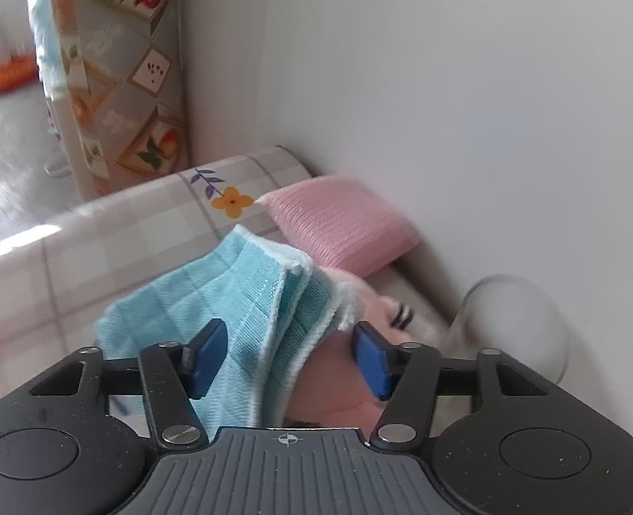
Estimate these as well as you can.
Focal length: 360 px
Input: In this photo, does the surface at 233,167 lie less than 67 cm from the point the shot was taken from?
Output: yes
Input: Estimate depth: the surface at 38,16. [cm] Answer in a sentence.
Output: It's roughly 45.3 cm from the lens.
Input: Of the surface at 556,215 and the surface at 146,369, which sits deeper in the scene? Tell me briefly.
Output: the surface at 556,215
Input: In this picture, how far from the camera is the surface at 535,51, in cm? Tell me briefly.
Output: Approximately 14.9 cm.
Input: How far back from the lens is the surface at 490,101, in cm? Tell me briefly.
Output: Depth: 18.8 cm.
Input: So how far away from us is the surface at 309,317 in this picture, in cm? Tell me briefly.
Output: Looks like 14.8 cm.
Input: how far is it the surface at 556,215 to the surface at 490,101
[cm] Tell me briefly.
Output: Roughly 7.8 cm.
